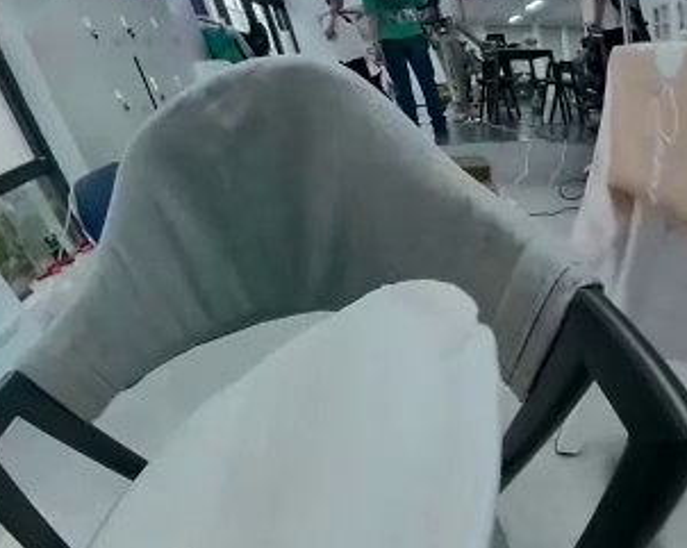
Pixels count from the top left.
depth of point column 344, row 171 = 32.9 centimetres
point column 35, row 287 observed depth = 128.5 centimetres
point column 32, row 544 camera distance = 17.1 centimetres
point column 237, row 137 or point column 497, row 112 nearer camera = Point column 237, row 137
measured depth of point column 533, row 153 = 252.0 centimetres
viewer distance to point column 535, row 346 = 23.0 centimetres
